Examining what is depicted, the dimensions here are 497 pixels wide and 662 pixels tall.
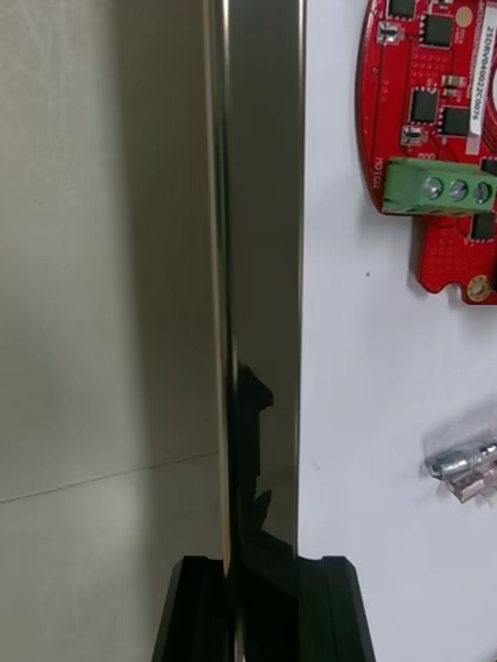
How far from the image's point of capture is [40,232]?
9.8 cm

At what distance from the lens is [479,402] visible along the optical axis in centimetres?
14.8

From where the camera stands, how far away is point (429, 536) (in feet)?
0.522

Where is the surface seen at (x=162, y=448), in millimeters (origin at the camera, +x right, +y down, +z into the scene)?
(-19, 26, 120)

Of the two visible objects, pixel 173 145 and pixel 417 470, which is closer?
pixel 173 145

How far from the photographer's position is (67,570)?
12.1cm

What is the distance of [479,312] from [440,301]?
13mm

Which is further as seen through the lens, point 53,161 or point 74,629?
point 74,629

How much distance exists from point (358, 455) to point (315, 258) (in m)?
0.057

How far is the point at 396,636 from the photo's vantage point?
16.8cm

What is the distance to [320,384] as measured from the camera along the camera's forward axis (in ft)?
0.443

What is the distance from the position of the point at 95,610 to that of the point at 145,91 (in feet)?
0.374

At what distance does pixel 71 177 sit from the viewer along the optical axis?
0.097 meters

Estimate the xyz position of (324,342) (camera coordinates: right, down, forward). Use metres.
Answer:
(0.019, 0.003, 0.131)

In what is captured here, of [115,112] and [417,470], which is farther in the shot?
[417,470]

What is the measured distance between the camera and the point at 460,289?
0.132m

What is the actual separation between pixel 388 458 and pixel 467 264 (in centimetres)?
5.6

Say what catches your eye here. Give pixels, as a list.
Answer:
- metal tray (260, 176)
